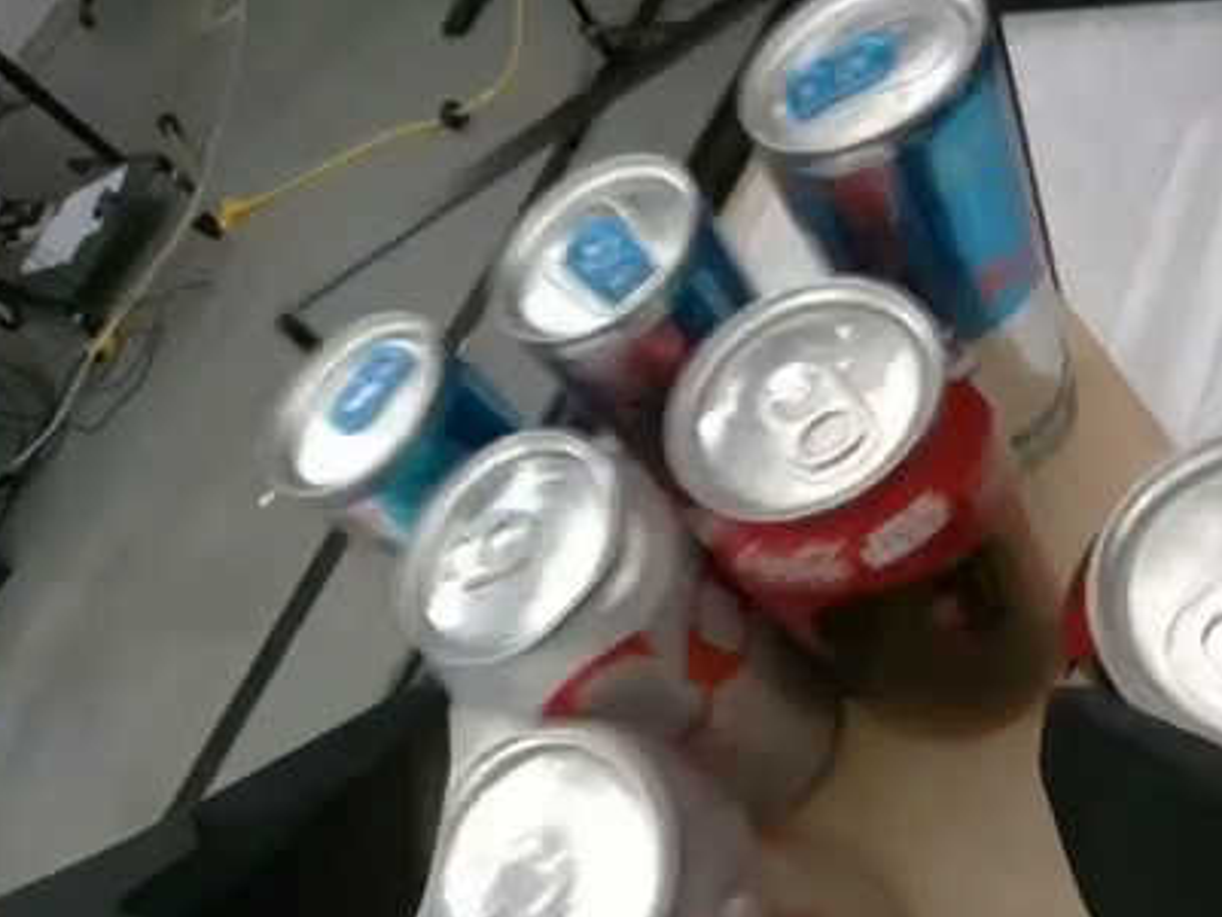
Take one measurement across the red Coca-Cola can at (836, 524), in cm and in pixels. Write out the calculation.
Real span ≈ 5.4 cm
Edges: (730, 568), (1006, 455)
Span in pixels = √((1006 − 730)² + (568 − 455)²) = 298 px
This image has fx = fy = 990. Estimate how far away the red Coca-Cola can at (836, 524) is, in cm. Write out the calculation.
Distance from the camera = focal length × real span / span in pixels = 990 × 5.4 / 298 = 17.9 cm
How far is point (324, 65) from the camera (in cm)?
279.9
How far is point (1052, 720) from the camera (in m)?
0.10
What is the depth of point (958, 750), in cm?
26.0
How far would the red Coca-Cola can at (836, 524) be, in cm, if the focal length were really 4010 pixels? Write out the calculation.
Distance from the camera = focal length × real span / span in pixels = 4010 × 5.4 / 298 = 72.7 cm
